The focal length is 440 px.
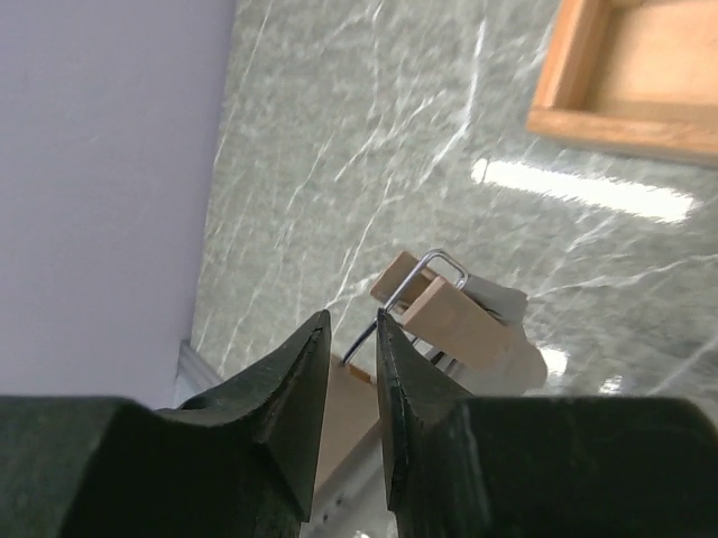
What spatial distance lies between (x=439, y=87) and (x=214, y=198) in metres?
0.458

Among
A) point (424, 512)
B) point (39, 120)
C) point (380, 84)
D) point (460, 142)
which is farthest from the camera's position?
point (39, 120)

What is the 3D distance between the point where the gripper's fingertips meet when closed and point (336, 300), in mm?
380

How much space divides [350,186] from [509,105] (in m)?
0.200

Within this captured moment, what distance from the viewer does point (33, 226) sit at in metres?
0.613

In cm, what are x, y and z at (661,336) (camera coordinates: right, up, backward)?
(20.0, -4.8, -29.7)

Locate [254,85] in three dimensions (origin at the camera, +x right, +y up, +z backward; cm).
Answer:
(-16.7, 26.6, -64.6)

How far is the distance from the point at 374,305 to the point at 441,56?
25.9 centimetres

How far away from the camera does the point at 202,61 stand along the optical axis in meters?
0.692

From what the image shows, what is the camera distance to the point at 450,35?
0.410 meters

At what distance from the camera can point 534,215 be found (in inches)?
14.05

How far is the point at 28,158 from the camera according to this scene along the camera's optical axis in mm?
587

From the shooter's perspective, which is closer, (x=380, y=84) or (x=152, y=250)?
(x=380, y=84)

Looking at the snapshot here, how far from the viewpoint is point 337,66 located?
51.9cm

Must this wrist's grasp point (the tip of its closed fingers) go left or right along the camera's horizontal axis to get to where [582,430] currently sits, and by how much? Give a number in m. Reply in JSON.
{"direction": "right", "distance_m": 0.021}

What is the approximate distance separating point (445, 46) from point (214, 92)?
453mm

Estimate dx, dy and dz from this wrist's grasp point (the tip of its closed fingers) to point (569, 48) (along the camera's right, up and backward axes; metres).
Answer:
(0.137, 0.161, -0.136)

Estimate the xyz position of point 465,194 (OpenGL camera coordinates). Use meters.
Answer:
(0.089, 0.066, -0.402)

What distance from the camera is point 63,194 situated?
2.050 ft

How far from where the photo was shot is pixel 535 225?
0.357 m

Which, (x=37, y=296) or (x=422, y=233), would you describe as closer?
(x=422, y=233)

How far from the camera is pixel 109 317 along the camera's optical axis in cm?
72.1

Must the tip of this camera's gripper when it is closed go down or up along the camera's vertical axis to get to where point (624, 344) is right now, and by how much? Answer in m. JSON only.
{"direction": "down", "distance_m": 0.037}

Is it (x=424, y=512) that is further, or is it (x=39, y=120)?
(x=39, y=120)

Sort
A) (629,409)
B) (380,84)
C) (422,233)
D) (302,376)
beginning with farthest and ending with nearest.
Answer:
(380,84)
(422,233)
(302,376)
(629,409)

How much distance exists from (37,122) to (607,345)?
713mm

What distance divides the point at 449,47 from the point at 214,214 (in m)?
0.479
